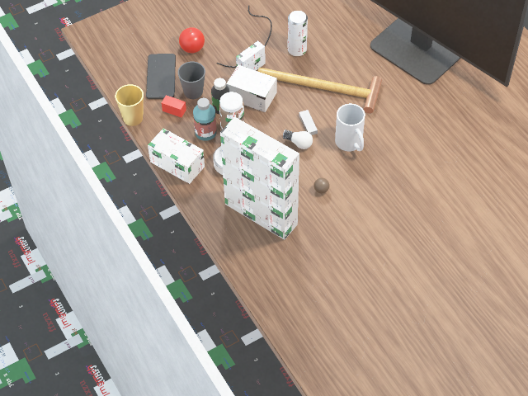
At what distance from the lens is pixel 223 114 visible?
2.921 meters

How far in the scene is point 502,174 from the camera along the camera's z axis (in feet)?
9.688

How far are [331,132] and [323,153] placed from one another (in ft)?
0.241

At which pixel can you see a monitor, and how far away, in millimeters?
(452,36), 3038 millimeters

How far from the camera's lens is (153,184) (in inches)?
156.41

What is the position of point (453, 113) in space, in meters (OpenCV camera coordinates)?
(0.505, -0.225, 3.067)

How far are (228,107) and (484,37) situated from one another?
0.680 metres

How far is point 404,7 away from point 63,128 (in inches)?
44.96

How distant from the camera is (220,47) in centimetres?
320.8

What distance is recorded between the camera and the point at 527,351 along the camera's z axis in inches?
105.07

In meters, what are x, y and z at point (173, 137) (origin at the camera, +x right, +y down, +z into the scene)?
(-0.231, -0.155, 2.938)

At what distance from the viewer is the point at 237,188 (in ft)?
9.212

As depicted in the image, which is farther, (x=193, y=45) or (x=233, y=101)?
(x=193, y=45)

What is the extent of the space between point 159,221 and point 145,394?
3.302ft

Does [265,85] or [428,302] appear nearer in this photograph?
[428,302]

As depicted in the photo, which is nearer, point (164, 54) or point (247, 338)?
point (164, 54)

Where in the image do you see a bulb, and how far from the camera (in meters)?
(299, 139), 2.973 meters

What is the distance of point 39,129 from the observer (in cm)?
257.4

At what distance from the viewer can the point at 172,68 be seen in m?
3.154
